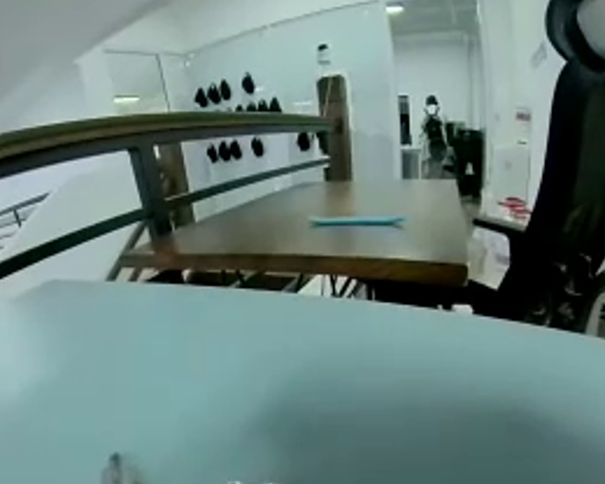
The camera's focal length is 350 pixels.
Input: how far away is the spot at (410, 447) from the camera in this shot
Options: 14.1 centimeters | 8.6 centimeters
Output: 14.1 centimeters
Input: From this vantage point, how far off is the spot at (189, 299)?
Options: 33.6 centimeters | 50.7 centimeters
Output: 33.6 centimeters
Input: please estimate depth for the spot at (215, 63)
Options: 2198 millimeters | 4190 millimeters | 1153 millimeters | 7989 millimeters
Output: 4190 millimeters
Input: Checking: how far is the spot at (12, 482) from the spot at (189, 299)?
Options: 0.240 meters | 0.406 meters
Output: 0.240 meters
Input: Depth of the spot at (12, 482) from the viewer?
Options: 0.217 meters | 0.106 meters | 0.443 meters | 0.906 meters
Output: 0.106 meters
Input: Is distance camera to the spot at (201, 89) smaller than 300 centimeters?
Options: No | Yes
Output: No
